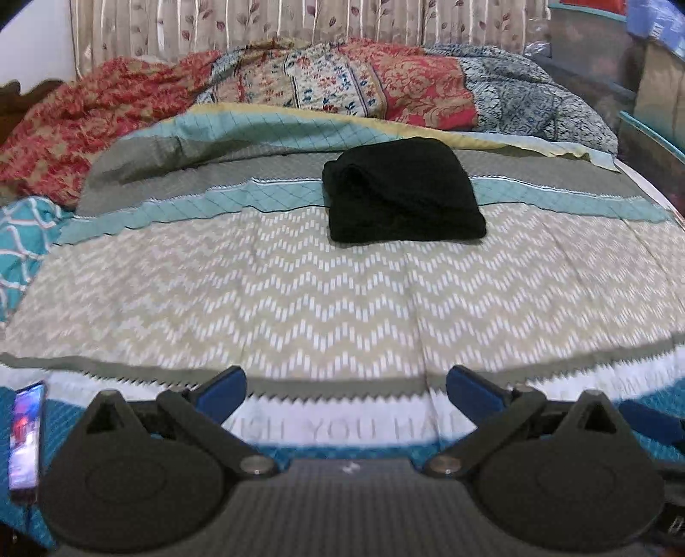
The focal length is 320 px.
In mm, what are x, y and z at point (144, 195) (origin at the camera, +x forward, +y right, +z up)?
(524, -416, 199)

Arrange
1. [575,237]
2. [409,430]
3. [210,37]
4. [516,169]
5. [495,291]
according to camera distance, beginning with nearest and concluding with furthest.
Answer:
[409,430], [495,291], [575,237], [516,169], [210,37]

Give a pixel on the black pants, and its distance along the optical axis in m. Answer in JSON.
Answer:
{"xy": [402, 193], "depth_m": 0.382}

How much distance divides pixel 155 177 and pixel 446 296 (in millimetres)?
633

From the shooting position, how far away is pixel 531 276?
33.7cm

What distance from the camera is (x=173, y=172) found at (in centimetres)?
57.8

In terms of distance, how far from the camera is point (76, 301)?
33.3cm

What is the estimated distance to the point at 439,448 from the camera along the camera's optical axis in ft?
0.718

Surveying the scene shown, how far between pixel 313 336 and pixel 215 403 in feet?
0.622

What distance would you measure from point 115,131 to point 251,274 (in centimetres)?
66.1

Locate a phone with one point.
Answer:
[25,433]

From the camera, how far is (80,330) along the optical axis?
11.66 inches

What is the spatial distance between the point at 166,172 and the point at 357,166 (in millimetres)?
468

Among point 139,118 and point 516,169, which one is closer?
point 516,169

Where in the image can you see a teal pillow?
(21, 239)

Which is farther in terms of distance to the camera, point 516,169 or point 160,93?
point 160,93

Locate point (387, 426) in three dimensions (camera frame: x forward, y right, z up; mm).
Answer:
(237, 28, -104)

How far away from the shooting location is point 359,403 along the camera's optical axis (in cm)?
25.0

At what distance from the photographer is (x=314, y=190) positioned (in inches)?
18.87

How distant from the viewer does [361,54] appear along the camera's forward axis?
2.072 feet
